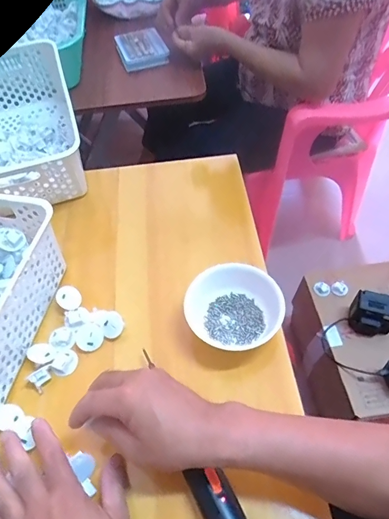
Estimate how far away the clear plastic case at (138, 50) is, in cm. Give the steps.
Edge pixels: (119, 55), (166, 44)
Actual size ≈ 10.9 cm
Size in pixels = √((166 - 119)² + (55 - 44)²) = 48 px
Focal length ≈ 390 px
Depth = focal length × actual size / size in pixels = 390 × 10.9 / 48 = 88.6 cm
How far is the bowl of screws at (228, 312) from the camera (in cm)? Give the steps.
Edge pixels: (183, 306), (285, 306)
Actual size ≈ 12.8 cm
Size in pixels = 285 - 183 = 102 px
Depth = focal length × actual size / size in pixels = 390 × 12.8 / 102 = 48.9 cm
